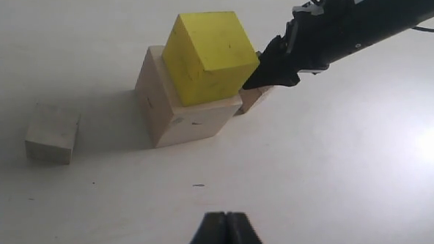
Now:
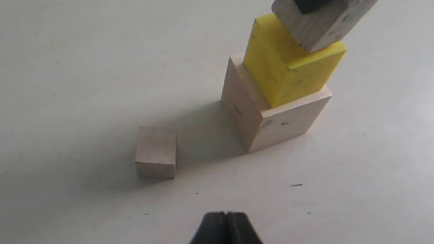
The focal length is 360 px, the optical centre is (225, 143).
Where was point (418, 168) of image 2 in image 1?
[308, 181]
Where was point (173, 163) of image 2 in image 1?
[70, 147]
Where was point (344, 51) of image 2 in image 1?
[257, 63]
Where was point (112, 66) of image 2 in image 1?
[14, 30]
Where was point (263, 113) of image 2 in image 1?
[175, 109]
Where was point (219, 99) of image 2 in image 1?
[133, 88]
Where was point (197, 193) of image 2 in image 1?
[93, 183]
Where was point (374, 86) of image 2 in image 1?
[283, 102]
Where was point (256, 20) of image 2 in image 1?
[179, 16]
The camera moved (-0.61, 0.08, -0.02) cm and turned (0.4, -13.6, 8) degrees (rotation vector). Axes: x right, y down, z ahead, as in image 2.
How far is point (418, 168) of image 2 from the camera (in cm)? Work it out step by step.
Same point in image 1: (308, 181)
Lens distortion: small
With the camera's turn undone = (308, 181) rotated by (-0.4, 13.6, -8) degrees = (410, 168)
Parallax in x = 410 - 418 = -8 px, too small to triangulate
Depth ~ 42.9 cm
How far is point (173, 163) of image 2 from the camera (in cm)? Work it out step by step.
Same point in image 1: (70, 147)
Lens distortion: small
With the camera's turn undone = (70, 147) rotated by (-0.4, 13.6, -8) degrees = (165, 164)
Parallax in x = 165 - 173 = -8 px, too small to triangulate
Depth ~ 35.0 cm
